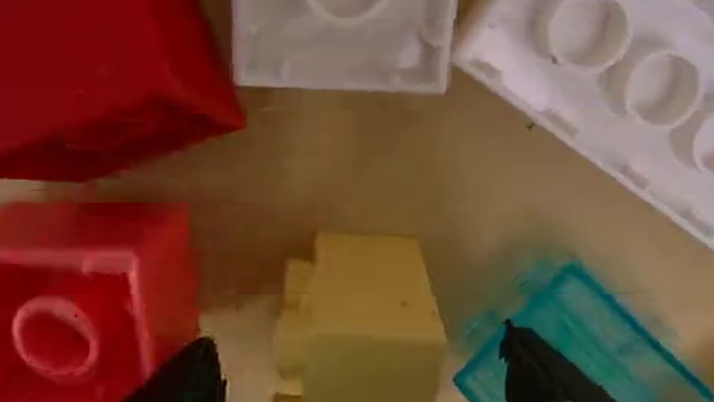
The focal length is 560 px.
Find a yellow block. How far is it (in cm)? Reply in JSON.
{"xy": [367, 386], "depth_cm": 7.6}
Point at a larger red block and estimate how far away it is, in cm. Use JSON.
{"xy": [42, 29], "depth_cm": 6.6}
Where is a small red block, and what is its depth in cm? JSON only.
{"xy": [63, 307], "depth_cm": 7.9}
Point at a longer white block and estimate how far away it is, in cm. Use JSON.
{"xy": [680, 85], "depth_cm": 8.6}
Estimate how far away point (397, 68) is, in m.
0.084
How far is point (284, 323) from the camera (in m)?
0.081
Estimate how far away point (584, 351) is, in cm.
10.3
